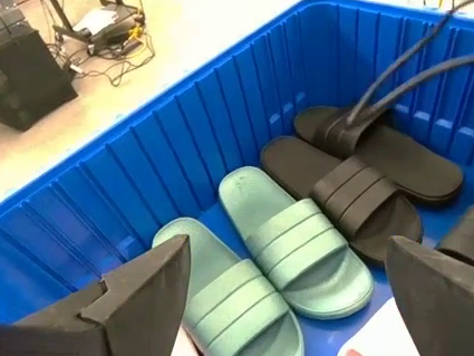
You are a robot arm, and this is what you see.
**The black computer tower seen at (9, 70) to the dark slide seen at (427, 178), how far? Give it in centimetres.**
252.7 centimetres.

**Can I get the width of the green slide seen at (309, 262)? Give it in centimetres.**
9.5 centimetres.

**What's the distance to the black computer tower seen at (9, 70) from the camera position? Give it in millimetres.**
2179 millimetres.

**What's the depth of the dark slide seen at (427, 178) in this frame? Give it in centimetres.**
47.8 centimetres.

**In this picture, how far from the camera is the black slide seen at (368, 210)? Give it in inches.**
16.8 inches.

